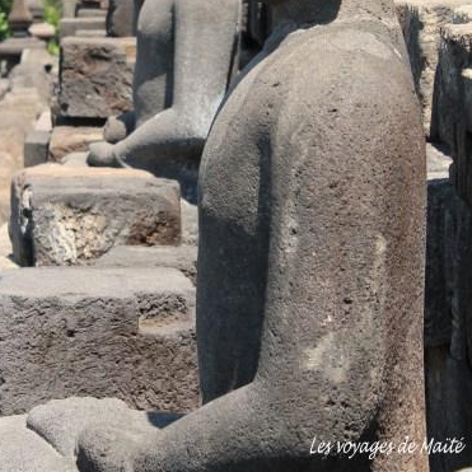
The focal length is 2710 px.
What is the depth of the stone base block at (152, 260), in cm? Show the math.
Edge pixels: (94, 262), (195, 279)
Real span ~ 26.9 cm
Apparent span = sqrt((195 - 94)**2 + (279 - 262)**2) = 102 px
Depth = focal length * real span / apparent span = 2710 * 26.9 / 102 = 714.7 cm
